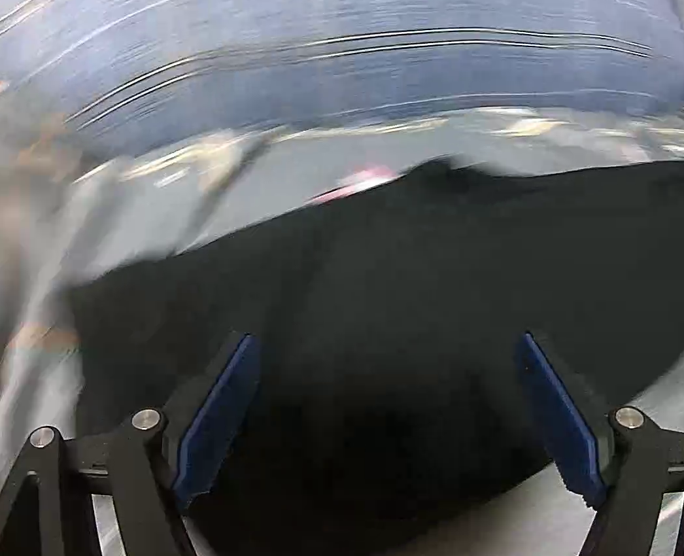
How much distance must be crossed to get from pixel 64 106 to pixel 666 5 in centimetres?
96.3

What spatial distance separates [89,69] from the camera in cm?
33.2

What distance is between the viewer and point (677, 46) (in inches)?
18.76

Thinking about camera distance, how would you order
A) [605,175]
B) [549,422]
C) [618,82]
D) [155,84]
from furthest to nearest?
[618,82], [155,84], [605,175], [549,422]

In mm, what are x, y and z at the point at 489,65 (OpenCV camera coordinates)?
(187, -272, 444)

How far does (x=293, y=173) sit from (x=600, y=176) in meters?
0.27

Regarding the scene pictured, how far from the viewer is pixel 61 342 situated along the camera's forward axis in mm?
209

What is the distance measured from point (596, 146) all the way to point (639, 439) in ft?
1.37

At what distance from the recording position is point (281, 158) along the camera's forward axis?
0.36 meters

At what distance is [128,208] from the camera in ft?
0.99

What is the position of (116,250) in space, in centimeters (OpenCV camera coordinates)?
(-16.8, -1.6, 26.7)

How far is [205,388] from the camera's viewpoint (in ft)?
0.30

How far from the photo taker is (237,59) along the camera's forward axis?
375 mm

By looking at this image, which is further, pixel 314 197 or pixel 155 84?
pixel 155 84

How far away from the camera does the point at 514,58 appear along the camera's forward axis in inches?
17.47

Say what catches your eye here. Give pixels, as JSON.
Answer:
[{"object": "black pants", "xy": [407, 296]}]

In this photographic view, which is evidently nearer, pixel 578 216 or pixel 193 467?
pixel 193 467

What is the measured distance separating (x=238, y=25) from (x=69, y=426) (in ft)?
1.28
